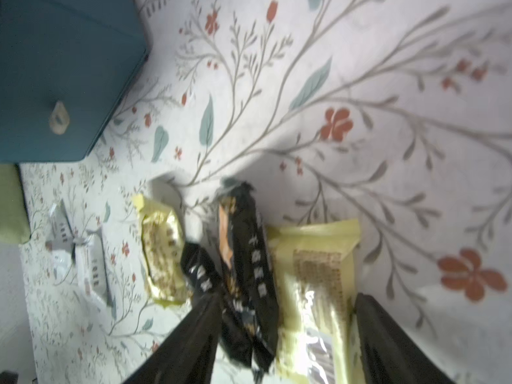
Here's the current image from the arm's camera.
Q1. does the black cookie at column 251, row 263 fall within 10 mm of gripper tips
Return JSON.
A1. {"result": false}

